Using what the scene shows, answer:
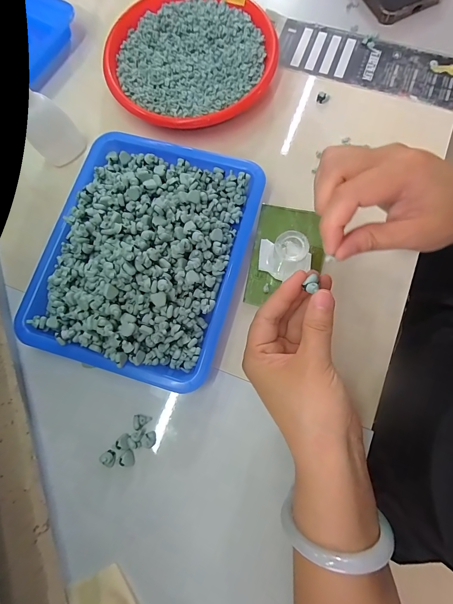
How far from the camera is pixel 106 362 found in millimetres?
246

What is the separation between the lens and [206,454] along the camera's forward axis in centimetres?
25.3

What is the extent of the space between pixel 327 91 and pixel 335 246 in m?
0.24

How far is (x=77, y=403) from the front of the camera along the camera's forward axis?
0.874ft

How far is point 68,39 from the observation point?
0.36 m

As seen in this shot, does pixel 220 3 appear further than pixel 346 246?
Yes

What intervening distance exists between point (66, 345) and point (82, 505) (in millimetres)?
128

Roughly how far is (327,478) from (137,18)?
1.544 ft

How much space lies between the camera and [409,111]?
12.47 inches

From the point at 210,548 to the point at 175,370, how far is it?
13.9cm

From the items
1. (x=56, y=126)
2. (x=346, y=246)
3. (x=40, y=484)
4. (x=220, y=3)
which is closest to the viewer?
(x=346, y=246)

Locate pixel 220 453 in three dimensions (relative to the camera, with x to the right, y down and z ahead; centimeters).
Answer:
(-0.5, 12.6, 25.3)

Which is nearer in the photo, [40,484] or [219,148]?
[40,484]

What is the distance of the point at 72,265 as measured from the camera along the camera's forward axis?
0.26 meters

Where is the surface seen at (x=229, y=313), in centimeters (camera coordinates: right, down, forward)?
(0.3, 1.1, 27.6)

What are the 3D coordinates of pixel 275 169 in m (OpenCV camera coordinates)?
(0.051, -0.137, 0.314)

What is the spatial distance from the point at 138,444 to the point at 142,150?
0.886 feet

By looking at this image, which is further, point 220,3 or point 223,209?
point 220,3

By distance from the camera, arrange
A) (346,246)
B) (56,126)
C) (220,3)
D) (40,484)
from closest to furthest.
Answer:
(346,246), (40,484), (56,126), (220,3)

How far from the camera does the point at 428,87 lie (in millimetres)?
321

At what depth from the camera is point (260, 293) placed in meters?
0.28

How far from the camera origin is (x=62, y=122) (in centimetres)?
29.5

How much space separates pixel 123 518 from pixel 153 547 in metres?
0.03
